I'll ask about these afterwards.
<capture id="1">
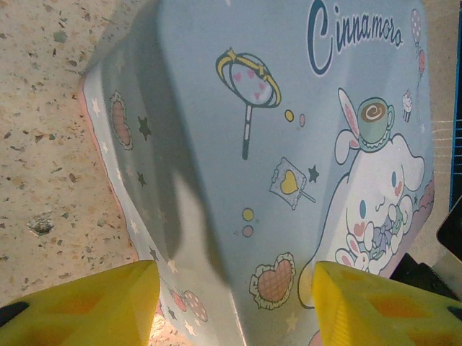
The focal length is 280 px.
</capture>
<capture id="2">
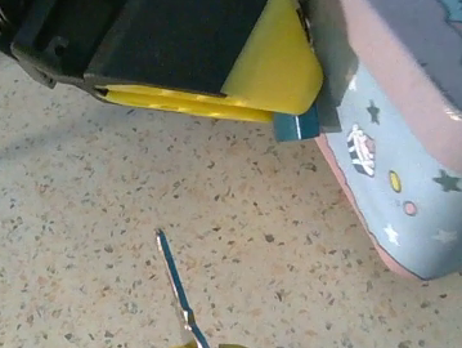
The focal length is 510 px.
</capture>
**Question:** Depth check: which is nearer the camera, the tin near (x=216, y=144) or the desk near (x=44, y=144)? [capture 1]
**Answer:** The tin

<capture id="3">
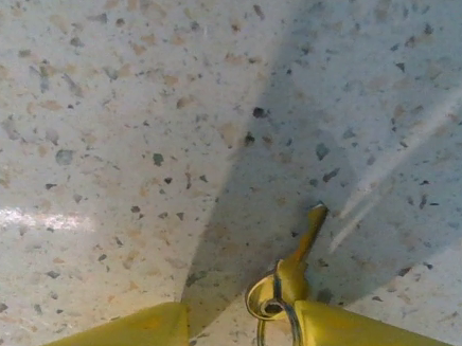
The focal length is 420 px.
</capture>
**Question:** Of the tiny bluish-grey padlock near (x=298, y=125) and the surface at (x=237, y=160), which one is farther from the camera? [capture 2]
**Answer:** The surface at (x=237, y=160)

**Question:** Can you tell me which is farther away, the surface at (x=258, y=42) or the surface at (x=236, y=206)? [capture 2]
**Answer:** The surface at (x=236, y=206)

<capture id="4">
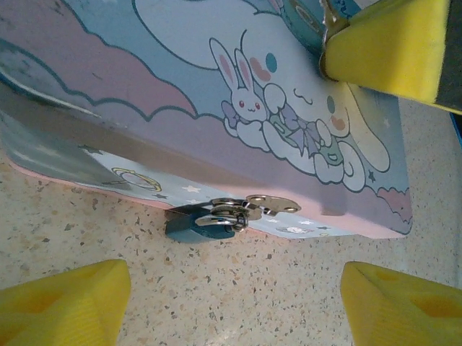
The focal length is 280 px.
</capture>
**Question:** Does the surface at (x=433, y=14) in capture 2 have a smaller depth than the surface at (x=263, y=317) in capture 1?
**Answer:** No

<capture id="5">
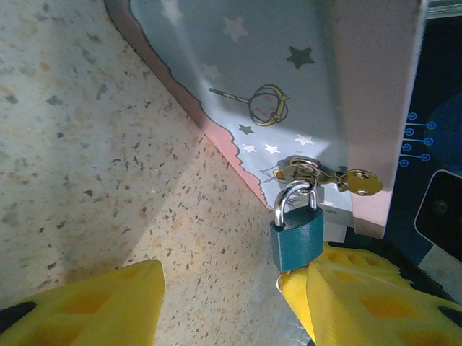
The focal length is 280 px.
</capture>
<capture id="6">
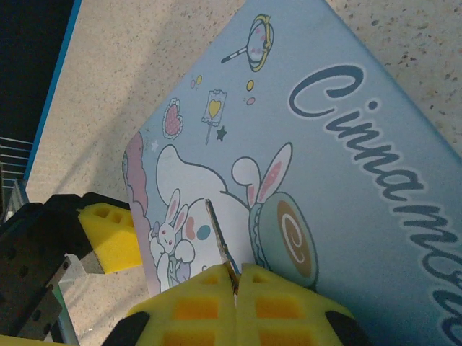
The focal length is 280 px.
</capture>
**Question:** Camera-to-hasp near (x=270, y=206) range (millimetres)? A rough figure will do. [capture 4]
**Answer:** 99 mm

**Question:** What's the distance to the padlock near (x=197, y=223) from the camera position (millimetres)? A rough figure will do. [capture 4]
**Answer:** 120 mm

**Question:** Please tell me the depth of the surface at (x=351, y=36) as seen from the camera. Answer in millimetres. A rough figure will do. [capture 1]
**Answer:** 101 mm

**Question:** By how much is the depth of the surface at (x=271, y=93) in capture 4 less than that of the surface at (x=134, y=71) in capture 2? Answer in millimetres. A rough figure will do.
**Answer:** 37 mm

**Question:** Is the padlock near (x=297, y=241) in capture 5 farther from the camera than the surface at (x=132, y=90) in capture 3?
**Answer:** Yes

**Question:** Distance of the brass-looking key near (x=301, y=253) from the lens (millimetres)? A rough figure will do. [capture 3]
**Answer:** 87 mm

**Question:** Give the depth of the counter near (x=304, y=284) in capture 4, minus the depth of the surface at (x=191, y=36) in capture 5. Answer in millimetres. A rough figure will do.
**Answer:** 115 mm

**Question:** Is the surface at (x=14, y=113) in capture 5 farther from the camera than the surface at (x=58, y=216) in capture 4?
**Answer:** No

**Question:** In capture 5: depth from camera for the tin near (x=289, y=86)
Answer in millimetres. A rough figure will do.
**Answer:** 77 mm

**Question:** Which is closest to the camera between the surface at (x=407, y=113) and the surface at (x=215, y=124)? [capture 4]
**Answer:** The surface at (x=215, y=124)

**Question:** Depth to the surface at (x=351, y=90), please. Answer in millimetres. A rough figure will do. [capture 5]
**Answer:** 69 mm

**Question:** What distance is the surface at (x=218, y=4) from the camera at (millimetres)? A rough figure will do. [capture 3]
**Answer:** 70 mm

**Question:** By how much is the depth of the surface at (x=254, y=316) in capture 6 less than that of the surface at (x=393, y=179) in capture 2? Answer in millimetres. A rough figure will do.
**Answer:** 83 mm

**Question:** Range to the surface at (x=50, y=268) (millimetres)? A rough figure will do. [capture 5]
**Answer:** 75 mm

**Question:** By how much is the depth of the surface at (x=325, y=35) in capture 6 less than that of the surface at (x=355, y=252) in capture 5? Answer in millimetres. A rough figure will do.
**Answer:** 77 mm

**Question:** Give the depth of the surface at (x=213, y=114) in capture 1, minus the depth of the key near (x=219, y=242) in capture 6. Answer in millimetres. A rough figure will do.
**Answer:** -34 mm

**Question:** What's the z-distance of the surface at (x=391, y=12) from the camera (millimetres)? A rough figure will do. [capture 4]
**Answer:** 91 mm

